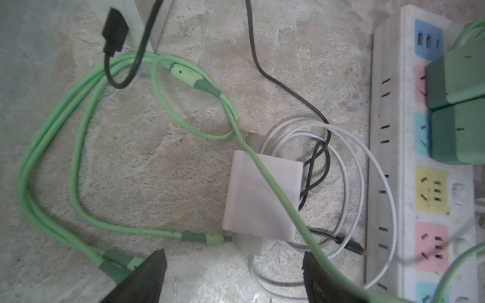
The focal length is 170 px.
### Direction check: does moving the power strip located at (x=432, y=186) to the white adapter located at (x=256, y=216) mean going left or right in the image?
left

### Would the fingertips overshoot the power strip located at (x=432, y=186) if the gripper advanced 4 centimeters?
nope

